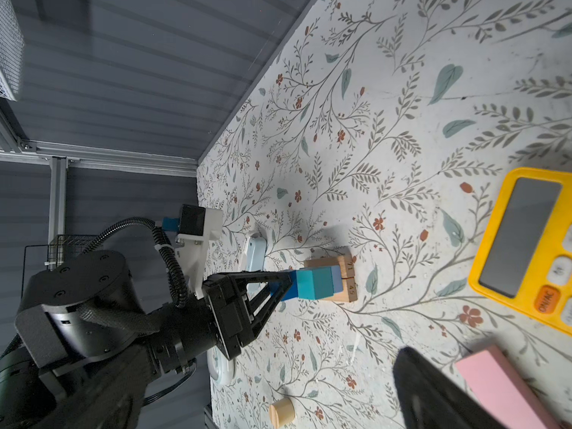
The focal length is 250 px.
(1) With x set to the yellow calculator's center column, would img[:, :x] contain the tan cylinder at (280, 408)'s center?
Solution: yes
(2) Should the gripper head left in the camera's view if it wants to get sideways closer to the yellow calculator?
Solution: no
(3) Suppose I rotate this shot 90° clockwise to make it portrait. Will the tan cylinder at (280, 408) sit lower or higher in the frame than the pink block at (504, 394)?
Solution: higher
